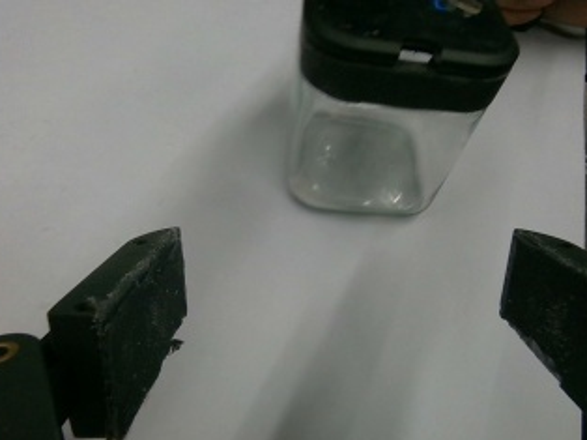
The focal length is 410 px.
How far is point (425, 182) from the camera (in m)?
0.18
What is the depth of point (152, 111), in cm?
22.1
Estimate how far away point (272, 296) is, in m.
0.17
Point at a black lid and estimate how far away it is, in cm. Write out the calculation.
Pixel: (406, 53)
Edge pixels: (301, 56), (515, 56)
Span in the image = 515 − 301 = 214 px
True span ≈ 7.0 cm
Depth = focal length × true span ÷ span in the image = 410 × 7.0 ÷ 214 = 13.4 cm
